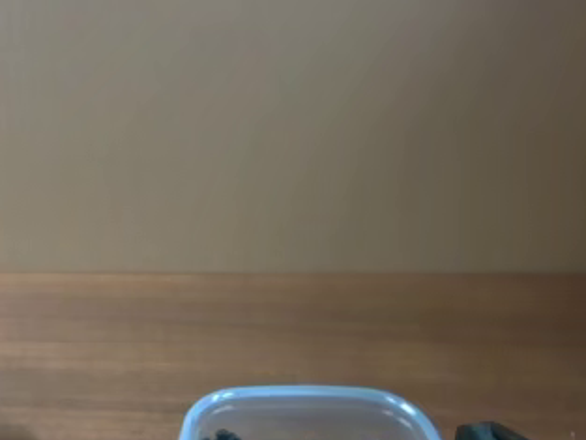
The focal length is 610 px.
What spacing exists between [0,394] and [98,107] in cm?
29.9

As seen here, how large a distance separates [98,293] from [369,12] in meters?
0.400

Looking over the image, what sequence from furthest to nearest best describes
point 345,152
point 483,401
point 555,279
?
point 555,279
point 345,152
point 483,401

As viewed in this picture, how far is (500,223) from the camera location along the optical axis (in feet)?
2.385

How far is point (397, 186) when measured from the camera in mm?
691

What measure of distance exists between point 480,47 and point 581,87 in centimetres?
11.4

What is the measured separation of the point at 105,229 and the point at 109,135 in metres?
0.111

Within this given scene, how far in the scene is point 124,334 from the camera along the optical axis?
577 millimetres

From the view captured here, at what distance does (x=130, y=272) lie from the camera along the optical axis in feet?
2.260

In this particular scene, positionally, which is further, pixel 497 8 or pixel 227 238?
pixel 227 238

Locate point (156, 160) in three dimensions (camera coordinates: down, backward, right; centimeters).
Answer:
(-6.5, -64.0, -14.8)

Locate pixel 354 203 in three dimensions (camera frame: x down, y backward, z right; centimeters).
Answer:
(-1.8, -69.2, 6.3)

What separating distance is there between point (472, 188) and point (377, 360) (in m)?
0.234

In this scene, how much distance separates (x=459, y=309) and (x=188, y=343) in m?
0.285

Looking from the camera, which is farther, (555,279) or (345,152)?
(555,279)

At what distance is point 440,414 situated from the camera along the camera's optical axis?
0.522m

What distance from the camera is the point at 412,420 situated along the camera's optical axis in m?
0.408

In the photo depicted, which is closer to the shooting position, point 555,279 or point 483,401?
point 483,401

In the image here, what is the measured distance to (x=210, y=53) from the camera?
1.976 ft

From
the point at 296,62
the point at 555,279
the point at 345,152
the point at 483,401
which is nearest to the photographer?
the point at 483,401

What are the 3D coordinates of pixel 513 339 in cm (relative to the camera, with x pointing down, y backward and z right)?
(11.5, -62.8, 20.5)

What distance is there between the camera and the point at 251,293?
2.188ft

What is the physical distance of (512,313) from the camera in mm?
674
